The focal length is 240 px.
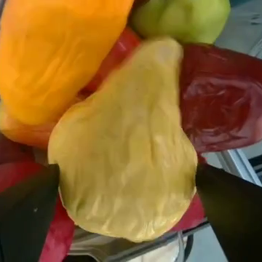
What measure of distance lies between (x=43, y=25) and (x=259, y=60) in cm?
12.0

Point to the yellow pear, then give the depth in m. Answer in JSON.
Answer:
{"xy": [126, 146], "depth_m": 0.101}

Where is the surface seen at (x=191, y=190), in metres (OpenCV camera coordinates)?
(0.027, 0.027, 0.109)

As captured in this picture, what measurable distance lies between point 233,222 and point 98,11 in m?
0.094

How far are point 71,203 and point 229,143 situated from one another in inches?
3.93

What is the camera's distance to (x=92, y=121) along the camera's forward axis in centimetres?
10.3

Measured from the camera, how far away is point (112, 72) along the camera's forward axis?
12.0cm

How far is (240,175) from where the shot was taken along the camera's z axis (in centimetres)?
25.5

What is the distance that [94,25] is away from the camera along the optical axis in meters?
0.097

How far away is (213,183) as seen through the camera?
0.094 m

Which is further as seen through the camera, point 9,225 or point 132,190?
point 132,190

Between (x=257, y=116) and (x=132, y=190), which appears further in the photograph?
(x=257, y=116)

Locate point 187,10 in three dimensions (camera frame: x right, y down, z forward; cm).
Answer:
(3.8, -8.3, 16.6)

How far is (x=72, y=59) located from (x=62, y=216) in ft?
0.286

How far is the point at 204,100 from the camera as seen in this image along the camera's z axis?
0.139 metres

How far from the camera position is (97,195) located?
9.9cm

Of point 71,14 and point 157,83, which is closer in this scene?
point 71,14

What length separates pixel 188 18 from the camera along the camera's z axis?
0.170 m
